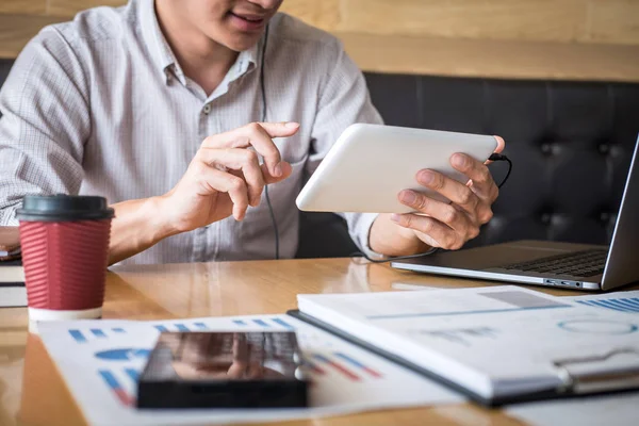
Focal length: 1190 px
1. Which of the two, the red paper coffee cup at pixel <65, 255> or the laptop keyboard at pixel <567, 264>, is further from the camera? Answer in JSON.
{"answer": "laptop keyboard"}
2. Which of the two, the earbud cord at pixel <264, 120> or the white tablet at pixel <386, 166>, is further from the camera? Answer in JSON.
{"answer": "earbud cord"}
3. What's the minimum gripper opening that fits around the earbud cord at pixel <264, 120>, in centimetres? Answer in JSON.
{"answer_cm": 0.3}
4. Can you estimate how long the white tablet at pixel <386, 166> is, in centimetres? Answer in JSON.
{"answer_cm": 20.3}
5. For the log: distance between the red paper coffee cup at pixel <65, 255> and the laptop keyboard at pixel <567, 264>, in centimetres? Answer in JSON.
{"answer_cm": 58.5}
